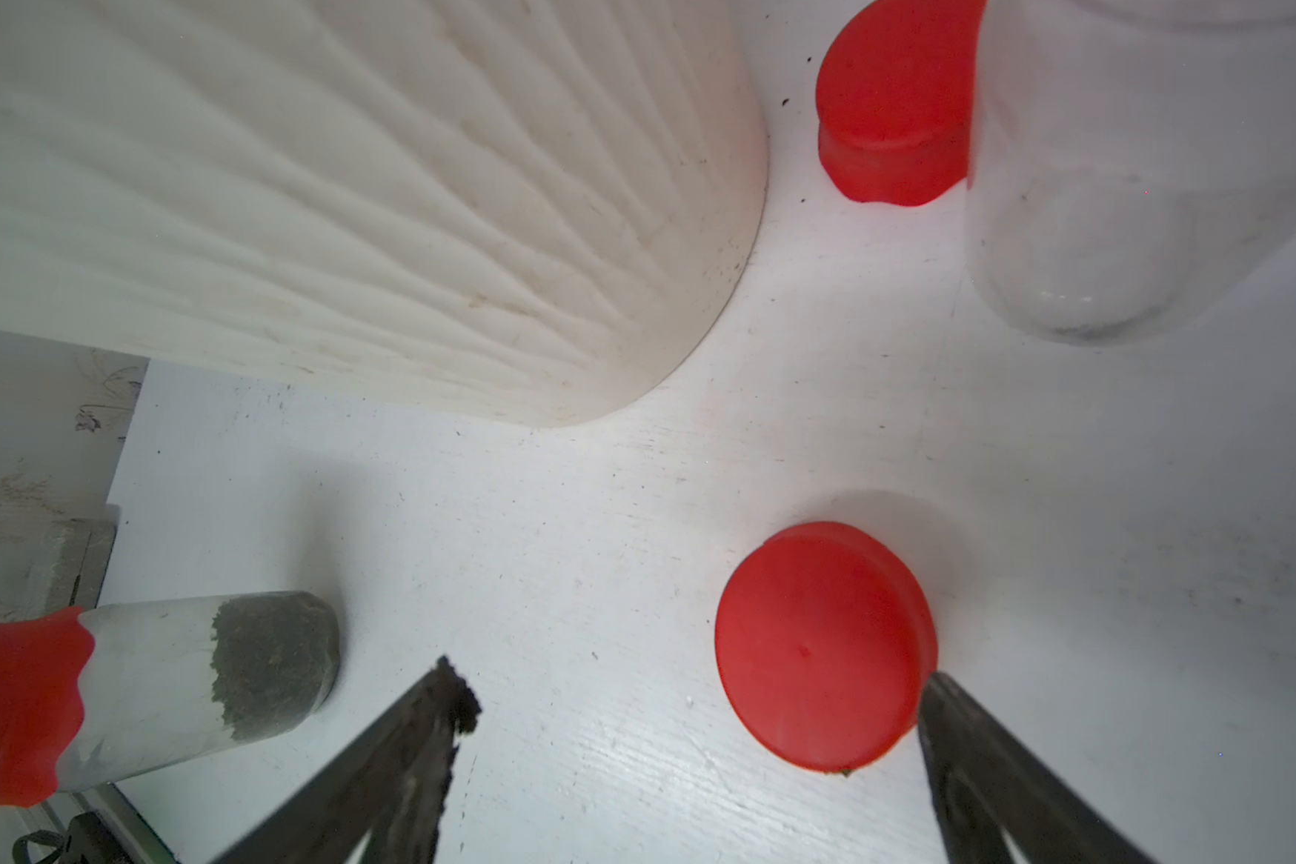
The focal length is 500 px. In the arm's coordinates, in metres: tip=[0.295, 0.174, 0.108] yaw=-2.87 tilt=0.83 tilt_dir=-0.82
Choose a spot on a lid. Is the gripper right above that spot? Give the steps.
Lid: pixel (821, 645)
Spot straight below the gripper: (786, 643)
Gap right in the picture ≈ 0.010 m
Gap up in the picture ≈ 0.000 m
Picture right, in the arm's axes = (cos(yaw), sin(yaw)) = (cos(-2.87), sin(-2.87)) = (-0.963, -0.268)
Picture up, in the arm's axes = (-sin(yaw), cos(yaw)) = (0.268, -0.963)
Move = gap right · picture right + gap up · picture up = 0.010 · (-0.963, -0.268) + 0.000 · (0.268, -0.963) = (-0.010, -0.003) m
Goal = tip + move = (0.295, 0.174) + (-0.010, -0.003) = (0.285, 0.171) m
Distance to move = √((-0.010)² + (-0.003)²) = 0.010 m
Lined up (within 0.02 m)? 0.010 < 0.02, so yes
